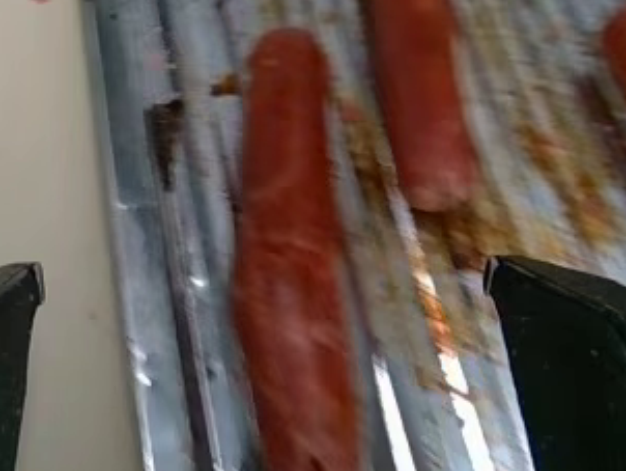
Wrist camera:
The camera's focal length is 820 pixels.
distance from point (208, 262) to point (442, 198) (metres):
0.04
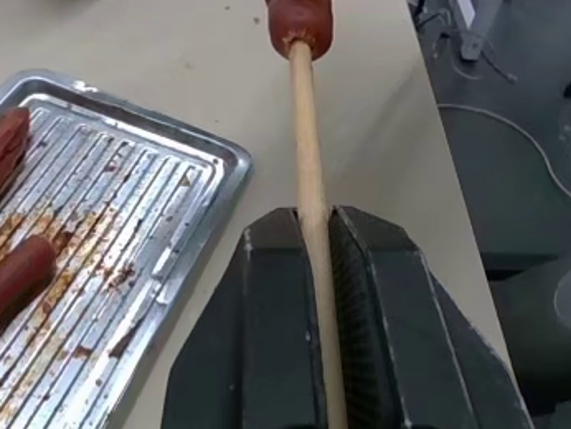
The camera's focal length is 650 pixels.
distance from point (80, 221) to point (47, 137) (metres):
0.06
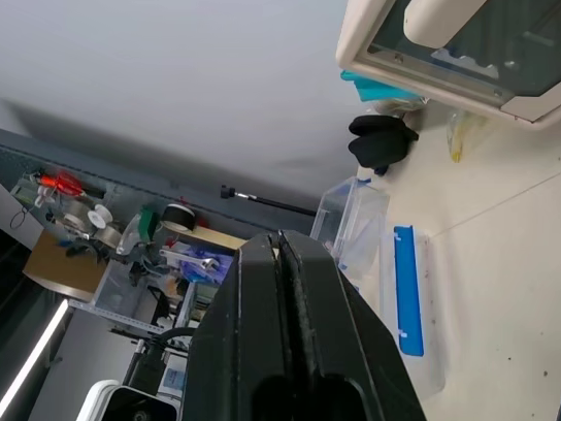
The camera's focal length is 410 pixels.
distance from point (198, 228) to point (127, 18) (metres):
0.61
